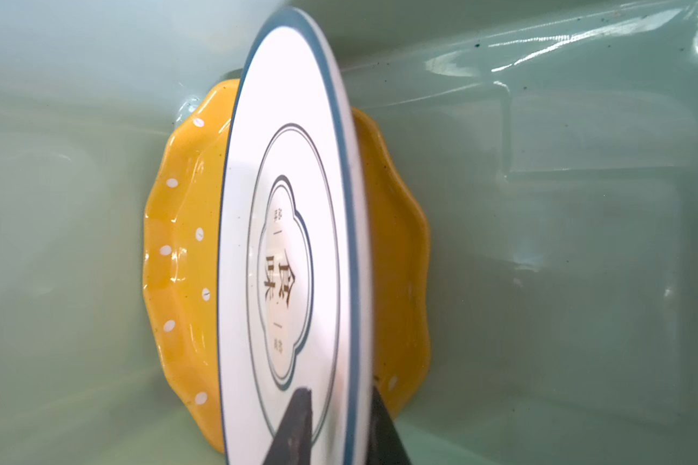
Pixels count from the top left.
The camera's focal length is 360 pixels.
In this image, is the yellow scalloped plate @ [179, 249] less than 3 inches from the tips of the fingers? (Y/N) N
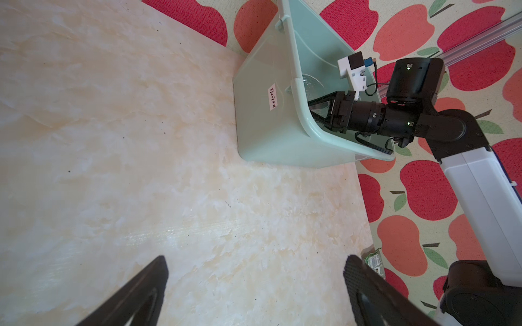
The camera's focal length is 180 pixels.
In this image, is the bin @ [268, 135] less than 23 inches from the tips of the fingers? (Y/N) Y
